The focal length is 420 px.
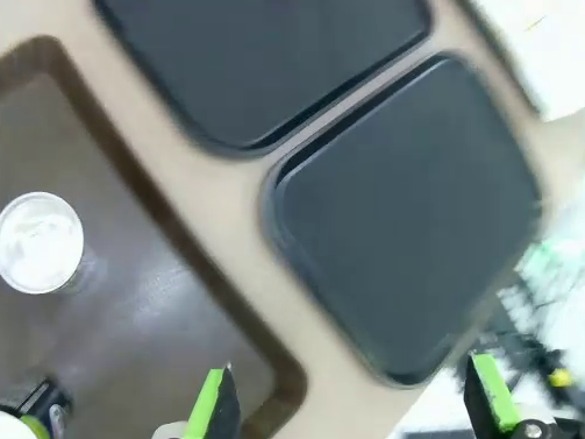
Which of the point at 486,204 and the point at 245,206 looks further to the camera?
the point at 486,204

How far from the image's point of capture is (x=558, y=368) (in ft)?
2.194

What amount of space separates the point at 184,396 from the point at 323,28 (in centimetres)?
38.0

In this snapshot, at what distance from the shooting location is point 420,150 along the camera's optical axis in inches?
17.42

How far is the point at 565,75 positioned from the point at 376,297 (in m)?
0.441

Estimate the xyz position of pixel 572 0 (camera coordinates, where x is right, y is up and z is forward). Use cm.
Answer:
(44.6, 37.6, 51.6)

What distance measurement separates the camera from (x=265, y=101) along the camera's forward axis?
1.248 feet

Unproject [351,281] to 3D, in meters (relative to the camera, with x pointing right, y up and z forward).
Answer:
(0.055, -0.057, 0.386)

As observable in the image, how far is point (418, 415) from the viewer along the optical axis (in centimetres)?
56.7

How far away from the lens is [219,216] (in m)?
0.351

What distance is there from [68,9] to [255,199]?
0.259 m

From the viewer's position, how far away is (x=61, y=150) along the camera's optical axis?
0.307m

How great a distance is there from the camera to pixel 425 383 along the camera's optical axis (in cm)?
39.4

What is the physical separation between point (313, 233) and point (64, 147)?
0.755 feet

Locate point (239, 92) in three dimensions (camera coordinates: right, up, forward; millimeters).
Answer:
(-50, 116, 372)

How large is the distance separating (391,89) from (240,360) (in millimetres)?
320

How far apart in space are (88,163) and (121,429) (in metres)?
0.214

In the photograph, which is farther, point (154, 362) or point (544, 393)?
point (544, 393)

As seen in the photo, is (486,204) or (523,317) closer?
(486,204)

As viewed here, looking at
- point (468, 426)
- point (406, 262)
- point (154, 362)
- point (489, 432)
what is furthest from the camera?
point (468, 426)

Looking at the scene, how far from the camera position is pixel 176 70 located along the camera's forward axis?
13.90 inches

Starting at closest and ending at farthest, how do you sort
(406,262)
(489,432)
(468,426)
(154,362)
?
(489,432) < (154,362) < (406,262) < (468,426)

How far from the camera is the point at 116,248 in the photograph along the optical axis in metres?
0.314
